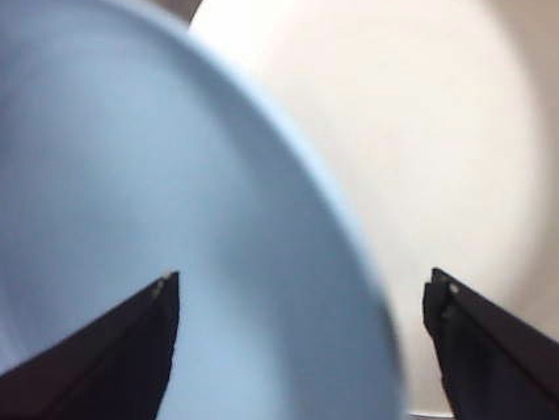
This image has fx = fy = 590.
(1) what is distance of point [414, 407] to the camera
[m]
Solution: 0.248 m.
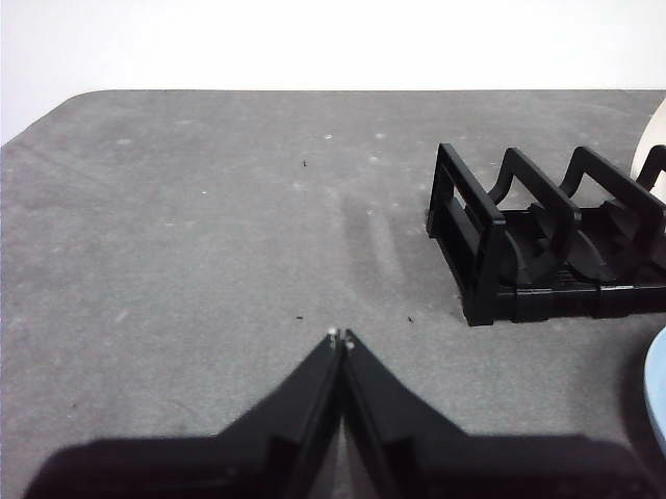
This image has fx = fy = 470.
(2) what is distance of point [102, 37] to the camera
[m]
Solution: 0.708 m.
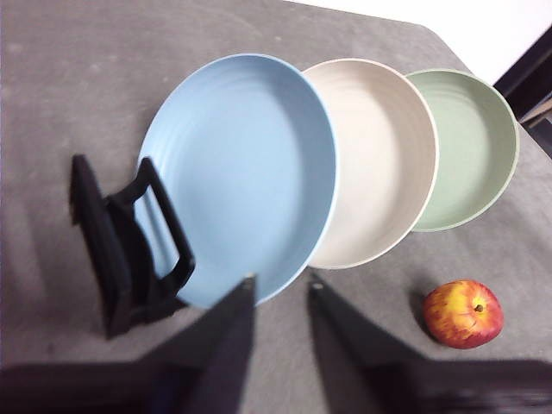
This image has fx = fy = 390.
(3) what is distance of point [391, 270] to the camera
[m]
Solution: 0.481 m.
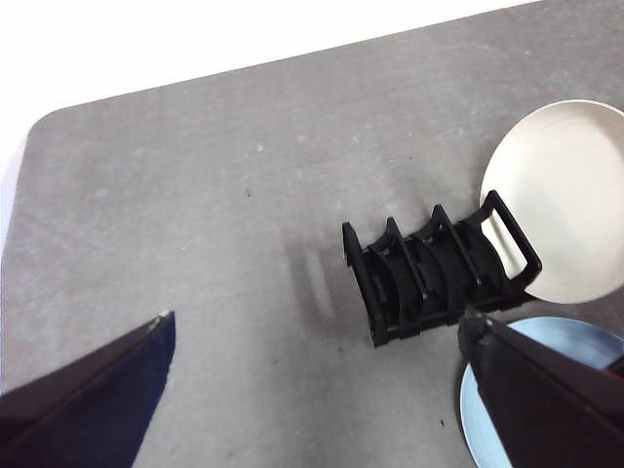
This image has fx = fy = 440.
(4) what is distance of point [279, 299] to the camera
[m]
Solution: 0.536 m.
